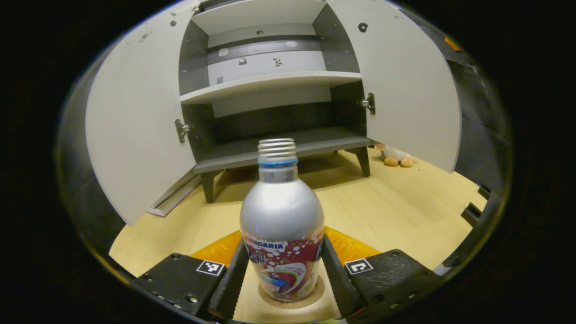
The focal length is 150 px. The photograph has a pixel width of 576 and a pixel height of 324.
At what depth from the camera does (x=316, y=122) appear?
543 millimetres

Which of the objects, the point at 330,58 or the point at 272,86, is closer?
the point at 272,86

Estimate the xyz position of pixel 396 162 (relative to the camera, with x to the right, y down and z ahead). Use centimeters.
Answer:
(34.3, 0.0, 38.7)

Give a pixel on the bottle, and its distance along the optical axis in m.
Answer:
[282, 225], 0.081 m

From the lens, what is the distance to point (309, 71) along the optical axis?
266 mm

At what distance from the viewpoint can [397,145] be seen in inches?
9.13

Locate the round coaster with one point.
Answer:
(293, 304)

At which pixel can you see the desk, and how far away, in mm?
(399, 211), 226 mm

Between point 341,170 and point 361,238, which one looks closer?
point 361,238

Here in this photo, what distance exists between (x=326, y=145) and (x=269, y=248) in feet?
0.89

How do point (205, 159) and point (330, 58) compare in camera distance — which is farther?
point (330, 58)

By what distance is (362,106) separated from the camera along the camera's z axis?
0.30 m

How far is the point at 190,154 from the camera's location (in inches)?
11.88

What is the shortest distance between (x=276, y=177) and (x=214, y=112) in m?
0.52

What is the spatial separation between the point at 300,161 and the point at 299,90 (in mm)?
299

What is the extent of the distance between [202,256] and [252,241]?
4.5 cm

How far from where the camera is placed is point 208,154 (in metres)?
0.39

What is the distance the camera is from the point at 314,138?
0.39m

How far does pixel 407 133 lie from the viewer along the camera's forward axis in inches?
7.94

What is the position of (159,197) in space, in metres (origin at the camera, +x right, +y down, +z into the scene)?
(-0.208, 0.066, 0.170)
